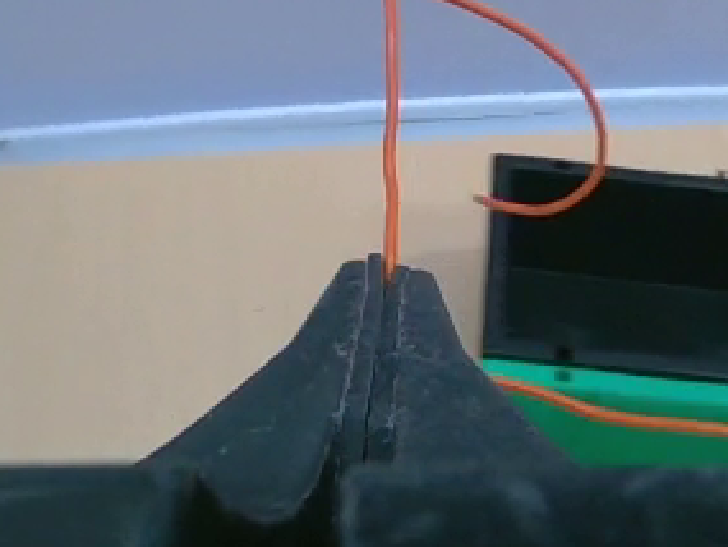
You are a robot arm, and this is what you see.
Which is closest to the camera between the surface at <172, 292> and the surface at <596, 407>? Use a full sentence. In the comparison between the surface at <172, 292> and the surface at <596, 407>, the closer to the camera is the surface at <596, 407>.
From where the camera stands, is the surface at <532, 412> or the surface at <266, 3> closer? Use a full sentence. Of the surface at <266, 3> and the surface at <532, 412>, the one nearer the lens is the surface at <532, 412>.
Can you tell how far the surface at <157, 425> is from the camera? Use a full sentence. The surface at <157, 425> appears at a camera distance of 48.5 cm.
At what distance from the camera does the surface at <555, 415> appear? Use a full sentence. The image puts the surface at <555, 415> at a depth of 42.5 cm.
I'd like the distance from the camera to the surface at <527, 274>. Use a full sentence. The camera is separated from the surface at <527, 274> by 53.9 cm.
How far apart, point to point, are the surface at <266, 3> and the surface at <172, 292>? Use a full sentence. A string stretched from the surface at <266, 3> to the surface at <172, 292> would measure 17.0 cm.
